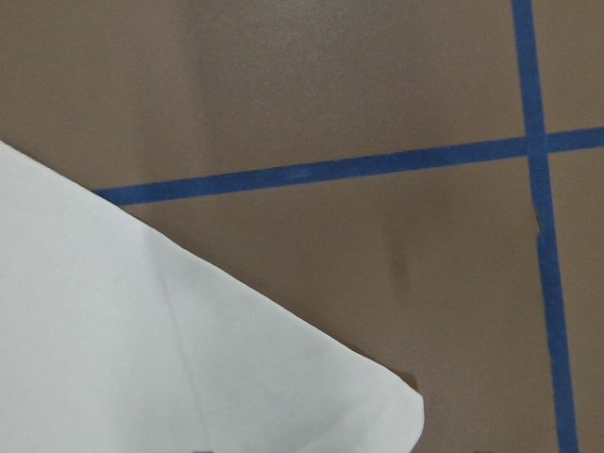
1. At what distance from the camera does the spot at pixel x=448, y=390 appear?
22.5 cm.
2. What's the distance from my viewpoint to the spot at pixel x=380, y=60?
22.3 cm.
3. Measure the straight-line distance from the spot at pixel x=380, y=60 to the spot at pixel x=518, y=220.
10.7 cm.
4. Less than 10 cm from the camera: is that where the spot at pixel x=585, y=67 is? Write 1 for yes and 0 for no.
0
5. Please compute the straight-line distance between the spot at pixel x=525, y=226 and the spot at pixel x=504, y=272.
2.5 cm.
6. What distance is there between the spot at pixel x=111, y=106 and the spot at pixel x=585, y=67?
24.3 cm.
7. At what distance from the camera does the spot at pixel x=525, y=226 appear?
22.1 cm.
